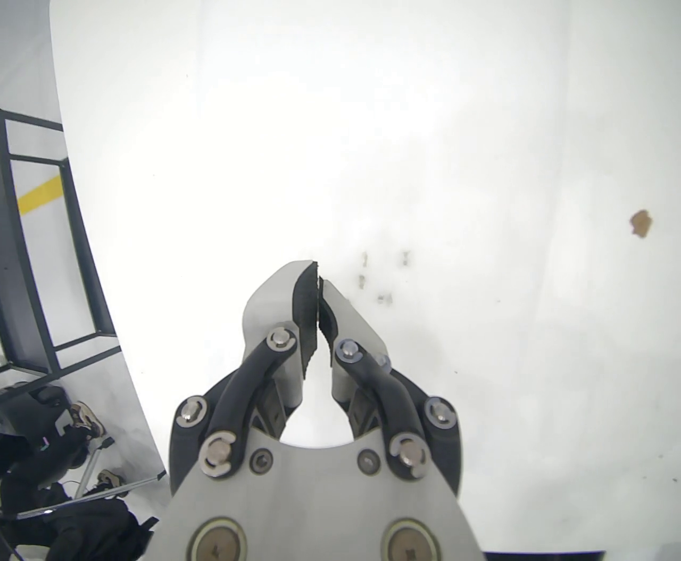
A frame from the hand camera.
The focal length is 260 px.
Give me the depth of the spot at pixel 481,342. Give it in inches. 6.0 in.
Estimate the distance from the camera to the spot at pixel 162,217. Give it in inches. 8.0 in.
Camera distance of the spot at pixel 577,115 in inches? 4.6 in.
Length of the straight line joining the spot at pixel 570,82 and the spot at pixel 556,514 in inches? 10.7 in.
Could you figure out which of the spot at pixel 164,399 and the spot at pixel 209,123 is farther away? The spot at pixel 164,399.
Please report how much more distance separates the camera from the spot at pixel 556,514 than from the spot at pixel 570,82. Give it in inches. 1.7 in.
